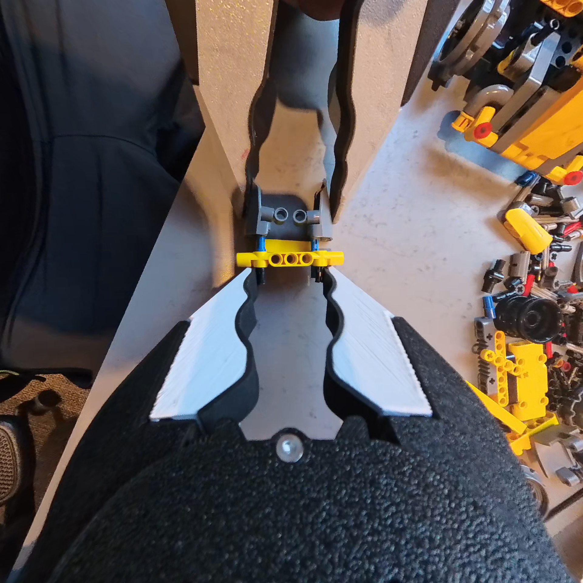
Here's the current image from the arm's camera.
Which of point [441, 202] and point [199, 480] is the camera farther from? Point [441, 202] is the farther one.
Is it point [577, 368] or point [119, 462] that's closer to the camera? That would be point [119, 462].
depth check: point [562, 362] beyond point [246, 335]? yes
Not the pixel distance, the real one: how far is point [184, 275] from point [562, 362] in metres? I get 0.278 meters.
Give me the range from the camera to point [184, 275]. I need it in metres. I'd say 0.153 meters.
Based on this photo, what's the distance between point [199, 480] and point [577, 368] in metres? It's about 0.267 meters.
